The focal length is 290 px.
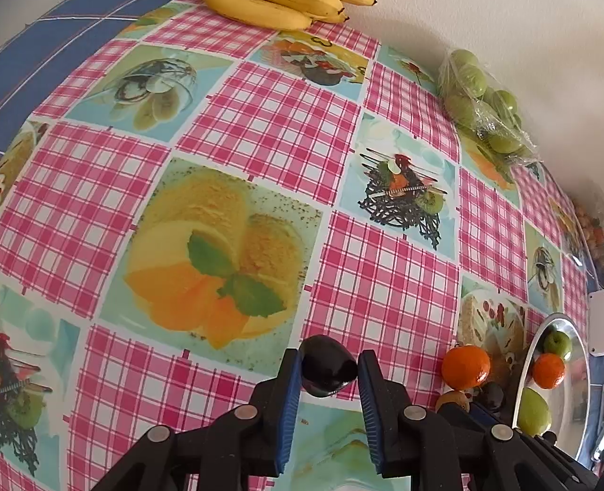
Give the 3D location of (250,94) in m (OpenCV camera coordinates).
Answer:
(-0.046, -0.131, 0.226)

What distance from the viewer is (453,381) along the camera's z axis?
0.168 meters

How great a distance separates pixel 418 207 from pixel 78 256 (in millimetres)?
263

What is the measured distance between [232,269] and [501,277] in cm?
25.7

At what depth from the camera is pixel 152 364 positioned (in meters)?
0.137

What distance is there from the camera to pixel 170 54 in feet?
0.722

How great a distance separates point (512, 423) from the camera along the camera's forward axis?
0.155 meters

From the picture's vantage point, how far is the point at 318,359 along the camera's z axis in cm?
11.4

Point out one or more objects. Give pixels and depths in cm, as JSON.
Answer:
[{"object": "dark plum", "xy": [328, 372], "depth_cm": 11.1}, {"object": "checked tablecloth", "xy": [264, 122], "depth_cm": 21.9}]

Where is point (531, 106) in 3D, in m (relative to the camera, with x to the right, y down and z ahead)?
(0.377, -0.256, 0.339)

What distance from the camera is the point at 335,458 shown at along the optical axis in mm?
145

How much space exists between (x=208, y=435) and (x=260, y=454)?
1.4cm

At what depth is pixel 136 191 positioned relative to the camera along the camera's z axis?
0.556 feet

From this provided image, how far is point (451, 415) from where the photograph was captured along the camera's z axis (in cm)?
14.7

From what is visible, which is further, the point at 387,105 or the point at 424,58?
the point at 424,58

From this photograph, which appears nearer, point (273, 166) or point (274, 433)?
point (274, 433)

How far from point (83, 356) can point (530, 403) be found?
356mm

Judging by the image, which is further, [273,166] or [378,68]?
[378,68]
